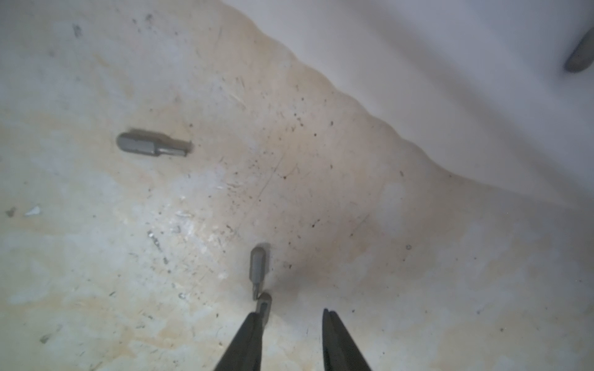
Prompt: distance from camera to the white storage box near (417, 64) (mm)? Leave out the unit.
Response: 82

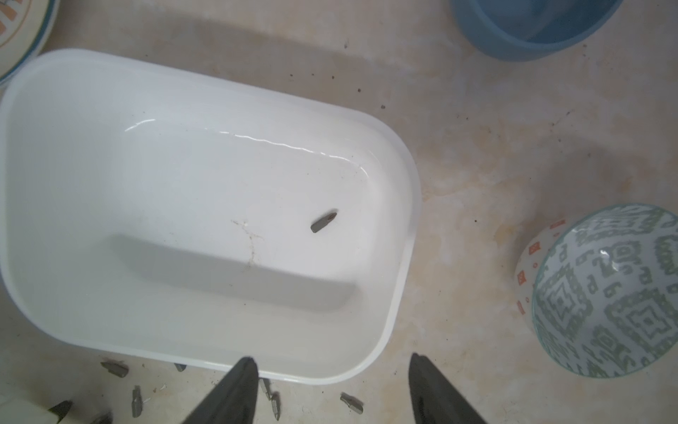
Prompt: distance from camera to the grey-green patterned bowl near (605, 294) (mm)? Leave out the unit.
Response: 203

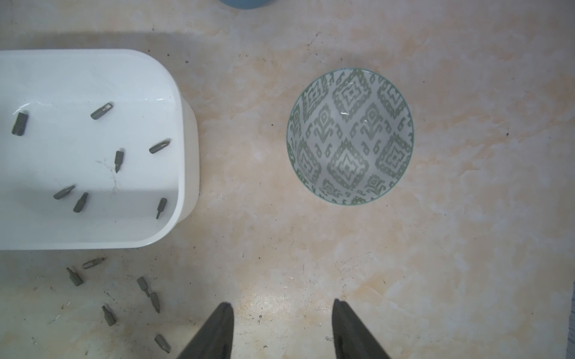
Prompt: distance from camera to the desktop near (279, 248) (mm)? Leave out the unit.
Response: 245

